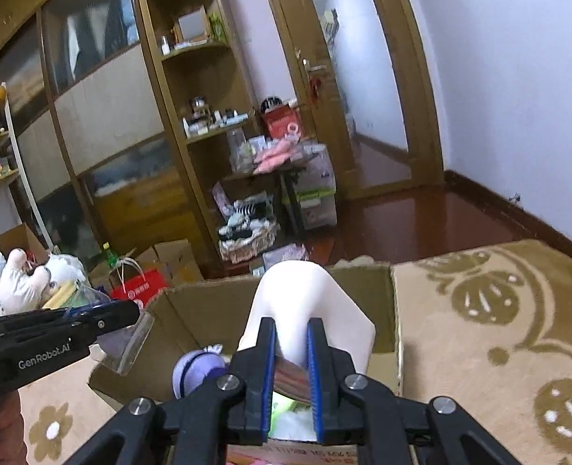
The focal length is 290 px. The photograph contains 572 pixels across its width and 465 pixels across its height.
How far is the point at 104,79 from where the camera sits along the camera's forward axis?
1.095 m

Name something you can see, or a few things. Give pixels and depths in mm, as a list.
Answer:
- cream plush (306,312): 116 mm

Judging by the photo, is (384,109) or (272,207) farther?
(384,109)

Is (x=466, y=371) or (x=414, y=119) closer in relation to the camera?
(x=466, y=371)

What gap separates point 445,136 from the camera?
174.8 centimetres

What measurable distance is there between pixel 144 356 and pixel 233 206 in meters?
1.291

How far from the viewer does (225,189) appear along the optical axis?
153.0 cm

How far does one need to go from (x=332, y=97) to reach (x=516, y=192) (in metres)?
1.237

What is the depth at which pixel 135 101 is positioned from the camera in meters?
1.152

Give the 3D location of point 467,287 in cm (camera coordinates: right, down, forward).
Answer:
(22.7, 6.5, 30.6)

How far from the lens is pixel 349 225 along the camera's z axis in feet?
5.443

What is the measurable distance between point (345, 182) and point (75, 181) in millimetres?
1719

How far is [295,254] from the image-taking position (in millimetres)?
1203

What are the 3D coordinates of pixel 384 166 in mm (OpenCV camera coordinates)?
(698, -477, 1948)

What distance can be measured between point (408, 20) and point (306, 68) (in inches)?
32.19

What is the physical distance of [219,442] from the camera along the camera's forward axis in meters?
0.051

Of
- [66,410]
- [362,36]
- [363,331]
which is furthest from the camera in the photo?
[362,36]

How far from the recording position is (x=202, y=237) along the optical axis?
1461 millimetres
